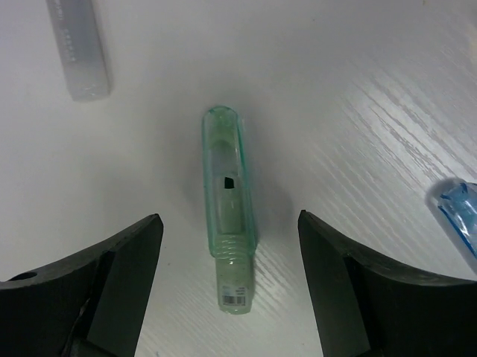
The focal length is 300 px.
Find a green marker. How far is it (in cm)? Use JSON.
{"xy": [227, 216], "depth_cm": 16.1}
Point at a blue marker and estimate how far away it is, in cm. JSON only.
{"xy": [456, 212], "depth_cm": 14.1}
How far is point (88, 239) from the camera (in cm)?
19.6
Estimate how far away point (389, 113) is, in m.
0.143
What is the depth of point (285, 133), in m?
0.155
